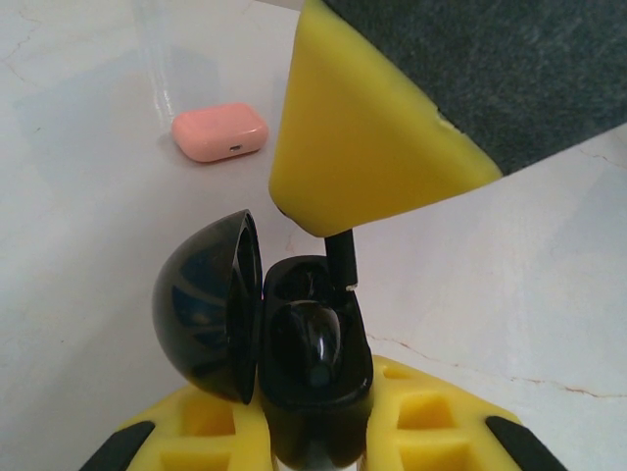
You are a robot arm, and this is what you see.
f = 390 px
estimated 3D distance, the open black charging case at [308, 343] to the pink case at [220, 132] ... 0.208 m
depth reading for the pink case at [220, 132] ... 0.244 m
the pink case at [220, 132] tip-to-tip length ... 0.060 m
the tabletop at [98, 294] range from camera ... 0.170 m
